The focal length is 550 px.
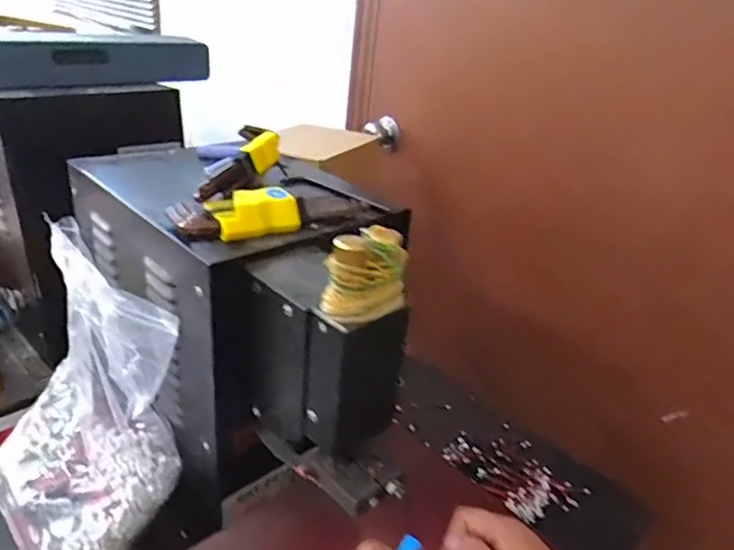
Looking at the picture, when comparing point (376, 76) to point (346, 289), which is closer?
point (346, 289)

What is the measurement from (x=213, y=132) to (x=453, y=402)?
1.285 meters

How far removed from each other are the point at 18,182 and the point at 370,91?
0.783 meters

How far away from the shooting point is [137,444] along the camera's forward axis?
0.540 meters

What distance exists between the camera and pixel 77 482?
53.3 cm

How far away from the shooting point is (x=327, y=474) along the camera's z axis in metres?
0.453

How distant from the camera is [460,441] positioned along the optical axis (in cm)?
80.3

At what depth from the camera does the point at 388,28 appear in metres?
1.145

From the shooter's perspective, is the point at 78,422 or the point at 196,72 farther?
the point at 196,72

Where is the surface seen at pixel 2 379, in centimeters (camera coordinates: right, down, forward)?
(-51.7, 14.8, 78.2)

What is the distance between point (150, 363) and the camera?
49.4 cm

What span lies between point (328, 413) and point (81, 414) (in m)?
0.318

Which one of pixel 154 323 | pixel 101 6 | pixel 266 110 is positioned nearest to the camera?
pixel 154 323

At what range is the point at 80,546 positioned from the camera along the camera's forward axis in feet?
1.662

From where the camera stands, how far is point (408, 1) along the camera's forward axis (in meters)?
1.079

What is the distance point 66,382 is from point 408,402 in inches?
19.16

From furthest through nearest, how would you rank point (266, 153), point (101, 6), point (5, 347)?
point (101, 6) → point (5, 347) → point (266, 153)

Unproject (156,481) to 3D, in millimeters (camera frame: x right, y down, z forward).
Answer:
(-204, 200, 534)

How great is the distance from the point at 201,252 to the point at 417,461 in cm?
32.3

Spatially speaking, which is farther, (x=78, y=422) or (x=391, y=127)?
(x=391, y=127)

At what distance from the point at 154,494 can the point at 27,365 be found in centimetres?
42.0

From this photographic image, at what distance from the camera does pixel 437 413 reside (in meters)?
0.864

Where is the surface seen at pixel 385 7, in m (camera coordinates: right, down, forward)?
(0.039, -0.554, 1.143)
